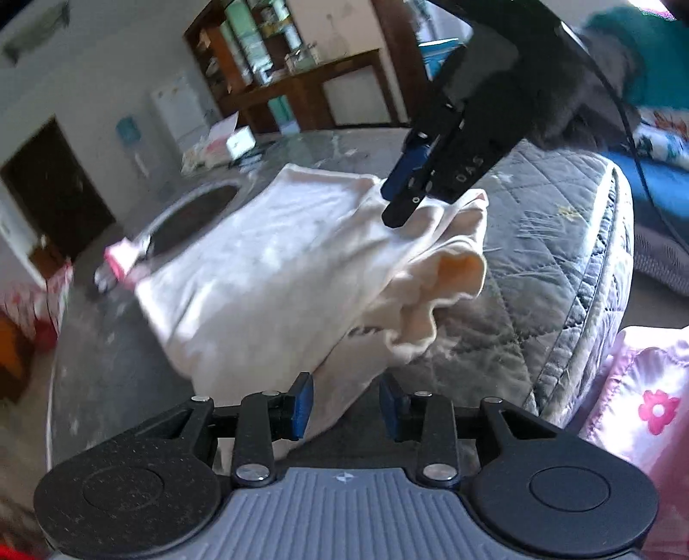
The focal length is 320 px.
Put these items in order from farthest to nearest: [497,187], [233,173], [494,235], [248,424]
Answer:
[233,173]
[497,187]
[494,235]
[248,424]

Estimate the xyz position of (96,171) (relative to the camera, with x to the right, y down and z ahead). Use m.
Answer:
(-3.267, -1.708, 2.946)

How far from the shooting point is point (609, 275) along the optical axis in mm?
167

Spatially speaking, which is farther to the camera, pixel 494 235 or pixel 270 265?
pixel 270 265

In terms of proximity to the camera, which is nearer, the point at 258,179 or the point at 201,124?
the point at 258,179

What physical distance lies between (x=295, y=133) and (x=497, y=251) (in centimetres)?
64.5

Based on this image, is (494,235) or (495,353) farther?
(494,235)

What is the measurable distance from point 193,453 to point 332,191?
1.107ft

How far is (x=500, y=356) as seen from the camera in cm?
16.3

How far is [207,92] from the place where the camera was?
135.78 inches

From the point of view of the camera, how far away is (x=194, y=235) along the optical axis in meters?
0.442

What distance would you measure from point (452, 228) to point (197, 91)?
184.89 inches

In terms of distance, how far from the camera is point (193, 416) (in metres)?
0.081

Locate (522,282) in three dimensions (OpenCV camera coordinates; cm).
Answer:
(11.8, -1.4, 19.1)

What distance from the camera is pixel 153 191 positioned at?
0.898m

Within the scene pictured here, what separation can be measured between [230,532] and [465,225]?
0.804ft

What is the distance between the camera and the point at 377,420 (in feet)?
0.530

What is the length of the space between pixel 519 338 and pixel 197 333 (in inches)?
9.26

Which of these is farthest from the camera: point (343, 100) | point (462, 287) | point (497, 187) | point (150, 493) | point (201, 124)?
point (201, 124)

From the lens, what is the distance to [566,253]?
194 mm

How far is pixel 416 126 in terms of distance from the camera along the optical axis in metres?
0.213

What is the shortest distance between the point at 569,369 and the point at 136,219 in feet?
3.075

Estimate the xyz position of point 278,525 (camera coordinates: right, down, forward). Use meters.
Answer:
(-0.012, 0.039, 0.045)
